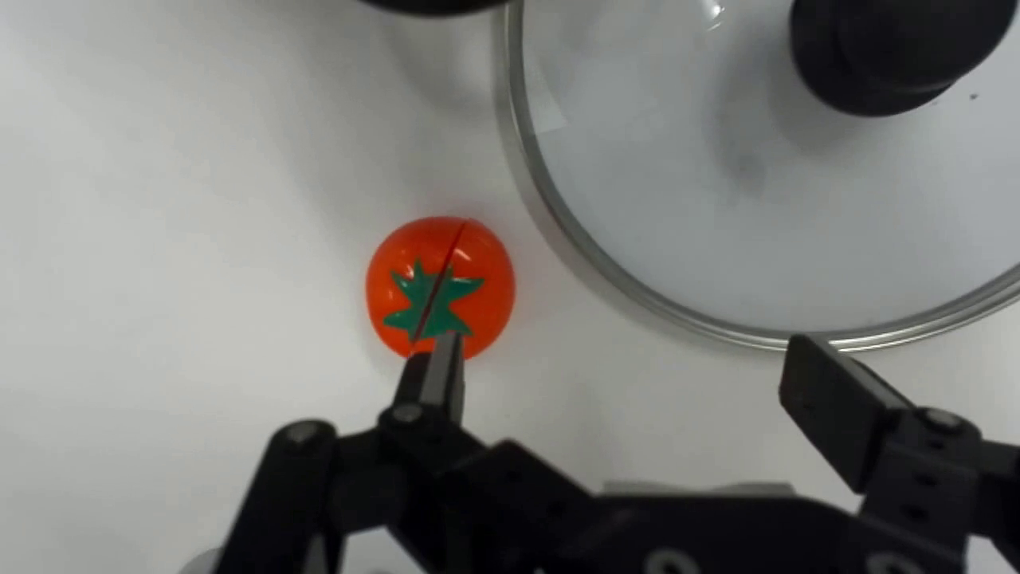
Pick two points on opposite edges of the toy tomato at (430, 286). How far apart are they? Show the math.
Real size ≈ 5.5 cm
Endpoints: (366, 286), (514, 288)
Apparent size = √((514 − 366)² + (288 − 286)²) = 148 px
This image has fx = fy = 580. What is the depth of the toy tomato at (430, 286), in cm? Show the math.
Depth = focal length × real size ÷ apparent size = 580 × 5.5 ÷ 148 = 21.6 cm
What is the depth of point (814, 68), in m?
0.183
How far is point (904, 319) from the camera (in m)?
0.235
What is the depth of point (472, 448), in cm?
10.4
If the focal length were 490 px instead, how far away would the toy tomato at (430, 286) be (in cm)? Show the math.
Depth = focal length × real size ÷ apparent size = 490 × 5.5 ÷ 148 = 18.2 cm
